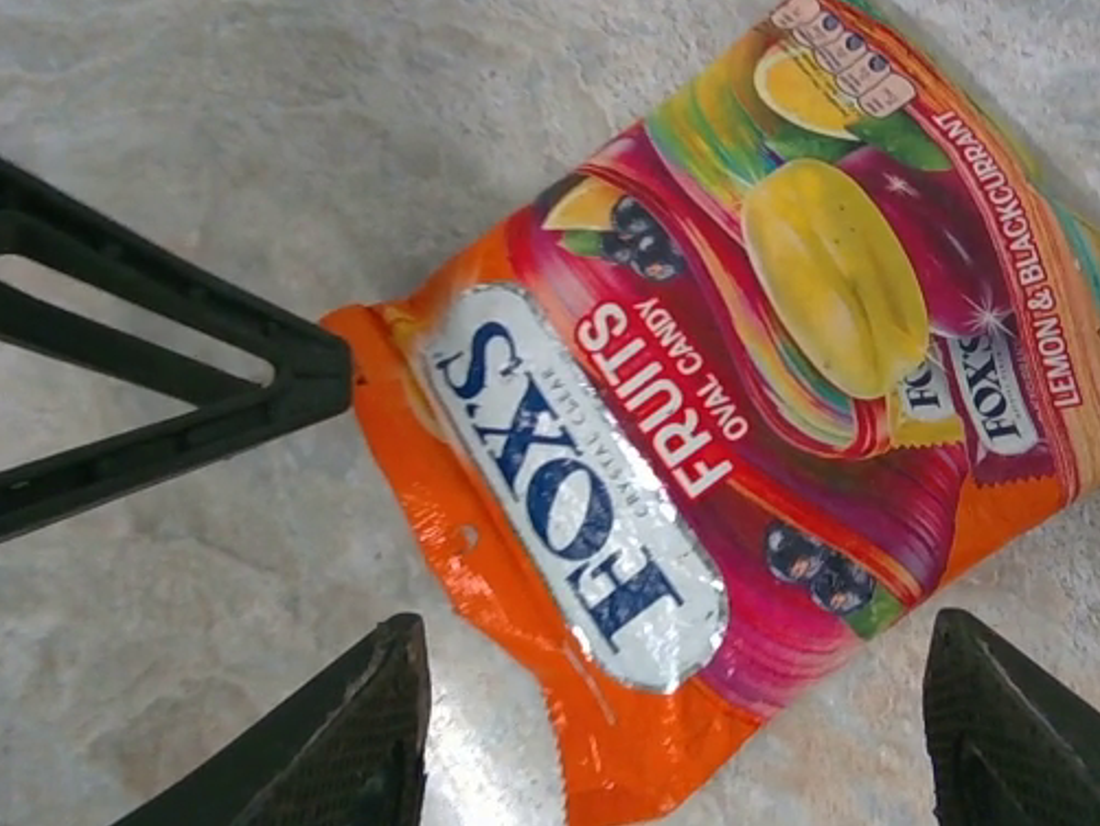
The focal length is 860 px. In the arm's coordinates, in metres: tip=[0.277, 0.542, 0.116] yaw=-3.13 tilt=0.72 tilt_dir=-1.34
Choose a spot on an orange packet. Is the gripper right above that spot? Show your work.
Orange packet: pixel (761, 410)
Spot straight below the gripper: (757, 616)
Error right in the image ≈ 0.002 m
Error up in the image ≈ 0.041 m
Image right, in the arm's axes = (cos(yaw), sin(yaw)) = (cos(-3.13), sin(-3.13)) = (-1.000, -0.012)
Image up, in the arm's axes = (-sin(yaw), cos(yaw)) = (0.012, -1.000)
Move = error right * image right + error up * image up = 0.002 * (-1.000, -0.012) + 0.041 * (0.012, -1.000) = (-0.002, -0.041) m
Goal = tip + move = (0.277, 0.542) + (-0.002, -0.041) = (0.275, 0.501) m
Distance to move = sqrt((-0.002)^2 + (-0.041)^2) = 0.041 m
Lined up (within 0.02 m)? 0.041 >= 0.02, so no
